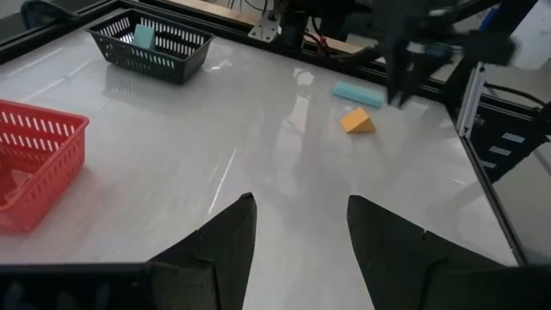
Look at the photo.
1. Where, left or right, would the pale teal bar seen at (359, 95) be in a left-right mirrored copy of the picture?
left
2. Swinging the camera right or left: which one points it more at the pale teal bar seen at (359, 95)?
right
